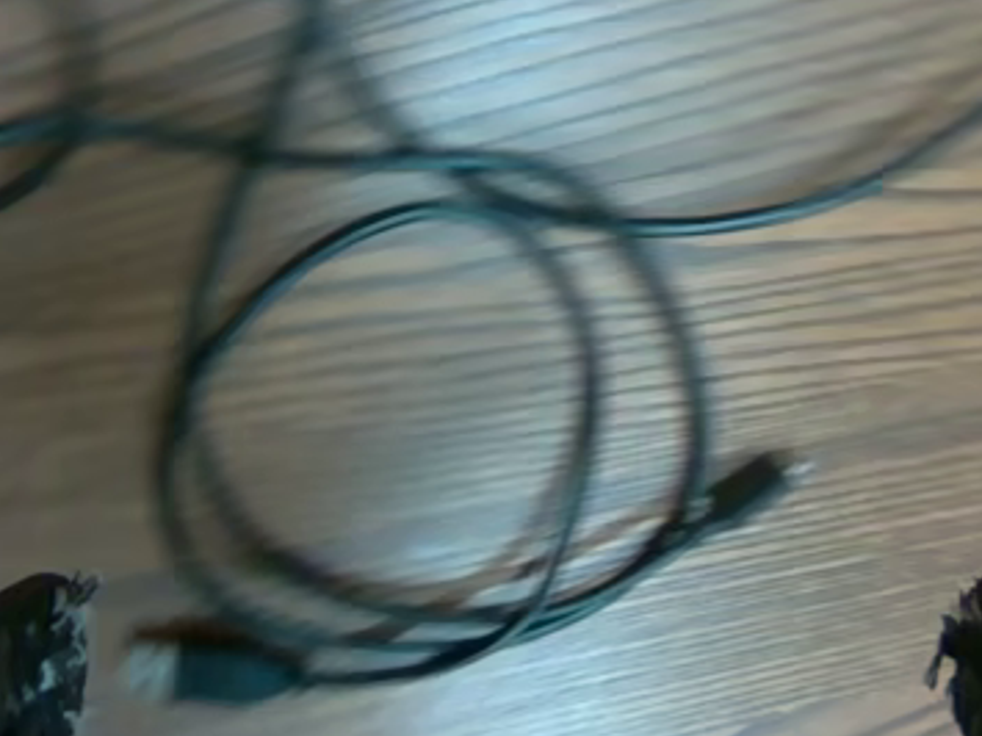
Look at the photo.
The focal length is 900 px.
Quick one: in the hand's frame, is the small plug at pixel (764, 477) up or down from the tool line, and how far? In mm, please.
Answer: down: 85 mm
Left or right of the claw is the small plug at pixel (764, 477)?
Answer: right
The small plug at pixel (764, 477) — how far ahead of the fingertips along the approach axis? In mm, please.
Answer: 144 mm
